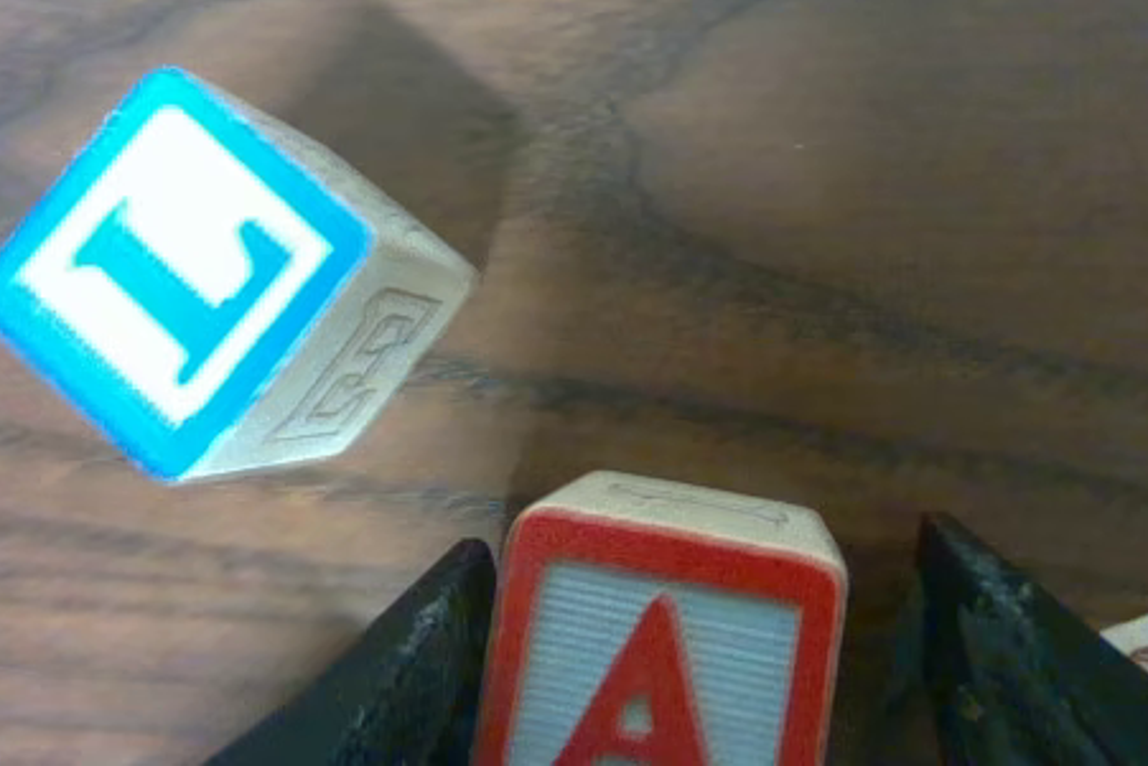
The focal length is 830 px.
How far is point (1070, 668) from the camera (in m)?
0.06
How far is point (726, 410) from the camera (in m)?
0.10
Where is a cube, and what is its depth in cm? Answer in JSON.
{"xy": [220, 291], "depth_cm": 7.7}
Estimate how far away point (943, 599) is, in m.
0.08
